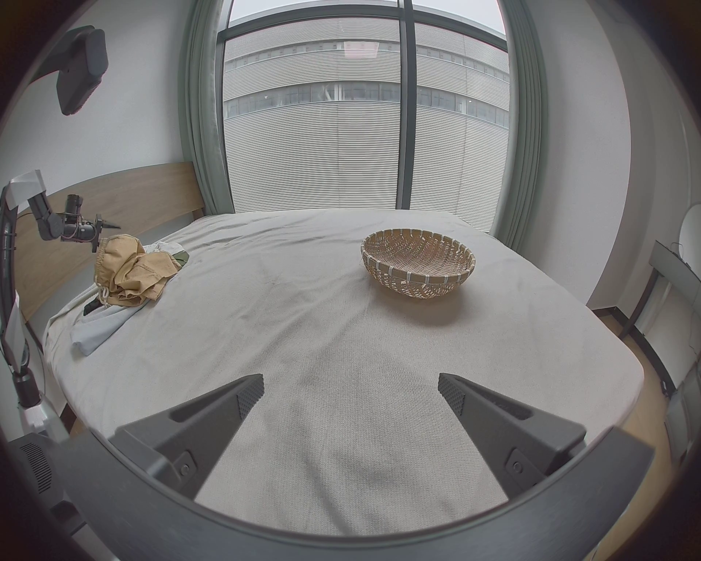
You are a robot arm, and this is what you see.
1. Is the surface at 278,144 nearer than 300 cm to the camera or not? Answer yes or no.
Yes
2. the surface at 275,259 or the surface at 282,164 nearer to camera
surface at 275,259
3. Tell me how far it is between the surface at 206,204 and the surface at 282,164. Answer in centimeters. Leave out the unit.
70.5
4. Distance of the surface at 275,259 relative to the surface at 233,399, in centimeters? Leave out the unit.
54.3
5. Would the surface at 233,399 be more than 5 cm from the camera in this shot? Answer yes or no.
Yes
6. Can you tell me whether the surface at 239,267 or the surface at 473,229 is closer to the camera?
surface at 239,267
7. Camera distance of the surface at 206,204, in centimeters? Leave out the unit.
124.6
8. How far is it from the surface at 278,144 over to the surface at 473,229, in centimeters? Leave out the unit.
146.1
